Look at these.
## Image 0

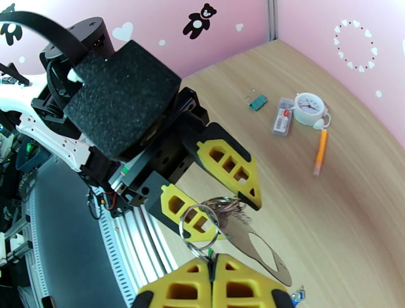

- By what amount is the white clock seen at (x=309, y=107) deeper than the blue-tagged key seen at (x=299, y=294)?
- 7.2 inches
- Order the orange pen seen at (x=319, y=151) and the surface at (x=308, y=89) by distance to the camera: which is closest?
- the orange pen seen at (x=319, y=151)
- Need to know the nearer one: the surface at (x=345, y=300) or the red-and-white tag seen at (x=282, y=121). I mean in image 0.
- the surface at (x=345, y=300)
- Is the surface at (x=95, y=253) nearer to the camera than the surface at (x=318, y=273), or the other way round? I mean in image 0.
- the surface at (x=318, y=273)
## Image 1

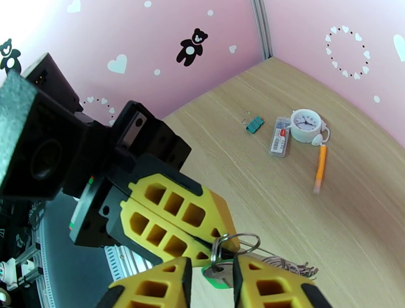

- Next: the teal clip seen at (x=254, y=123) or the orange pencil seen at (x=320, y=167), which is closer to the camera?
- the orange pencil
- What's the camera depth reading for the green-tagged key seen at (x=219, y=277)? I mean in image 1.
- 4.1 inches
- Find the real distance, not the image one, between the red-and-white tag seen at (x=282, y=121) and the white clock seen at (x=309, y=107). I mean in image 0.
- 3.4 inches
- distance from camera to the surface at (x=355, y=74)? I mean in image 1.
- 18.8 inches
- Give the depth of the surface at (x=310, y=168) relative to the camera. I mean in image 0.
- 18.4 inches
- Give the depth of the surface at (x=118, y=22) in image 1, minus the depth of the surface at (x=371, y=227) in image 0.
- 6.1 inches
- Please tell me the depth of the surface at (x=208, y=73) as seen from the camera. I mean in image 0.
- 27.6 inches
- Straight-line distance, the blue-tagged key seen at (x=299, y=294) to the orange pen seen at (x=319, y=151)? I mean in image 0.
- 13.2 inches
